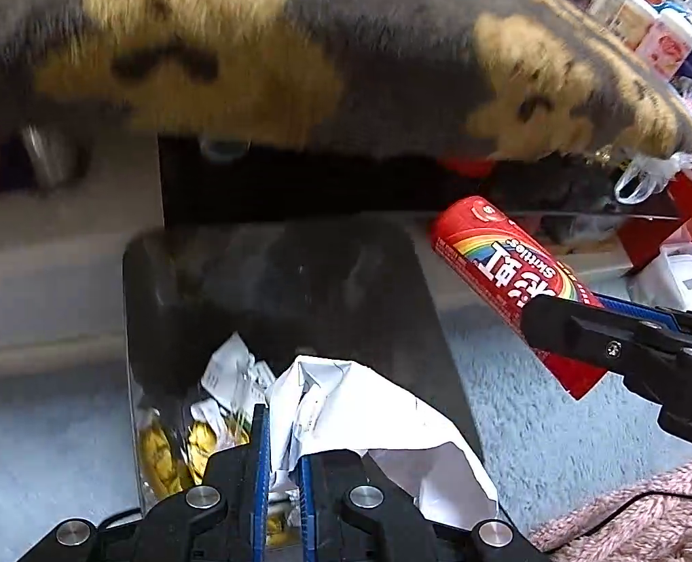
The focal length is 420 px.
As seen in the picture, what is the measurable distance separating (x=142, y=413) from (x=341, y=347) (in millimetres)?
116

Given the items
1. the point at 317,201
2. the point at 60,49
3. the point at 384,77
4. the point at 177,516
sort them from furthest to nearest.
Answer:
the point at 317,201 > the point at 384,77 > the point at 60,49 > the point at 177,516

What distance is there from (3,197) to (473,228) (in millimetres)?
296

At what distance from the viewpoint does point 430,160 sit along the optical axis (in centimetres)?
37.6

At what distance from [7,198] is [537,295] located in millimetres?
319

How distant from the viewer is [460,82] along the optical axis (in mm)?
181

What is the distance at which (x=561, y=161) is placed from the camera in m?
0.47

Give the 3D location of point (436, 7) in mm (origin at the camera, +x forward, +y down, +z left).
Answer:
(155, -122, -44)

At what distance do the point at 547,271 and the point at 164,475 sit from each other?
188 millimetres

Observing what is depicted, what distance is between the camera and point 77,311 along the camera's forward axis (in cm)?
29.3

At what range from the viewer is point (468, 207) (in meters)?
0.17

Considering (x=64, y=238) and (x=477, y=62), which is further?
(x=64, y=238)

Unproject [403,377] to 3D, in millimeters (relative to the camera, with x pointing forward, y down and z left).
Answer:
(243, 57, -35)

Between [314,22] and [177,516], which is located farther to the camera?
[314,22]

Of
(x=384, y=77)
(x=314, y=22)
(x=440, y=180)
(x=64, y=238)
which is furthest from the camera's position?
(x=440, y=180)

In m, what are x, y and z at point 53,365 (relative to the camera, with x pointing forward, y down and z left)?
(0.361, 0.087, 0.310)

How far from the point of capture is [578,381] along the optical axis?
12.6 cm

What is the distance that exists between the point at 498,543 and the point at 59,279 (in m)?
0.30

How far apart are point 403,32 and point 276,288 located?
15.7 centimetres

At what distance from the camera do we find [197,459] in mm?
178

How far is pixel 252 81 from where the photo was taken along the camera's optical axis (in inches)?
5.93

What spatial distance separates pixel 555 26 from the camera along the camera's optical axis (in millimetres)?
224

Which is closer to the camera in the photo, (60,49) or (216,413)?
(60,49)
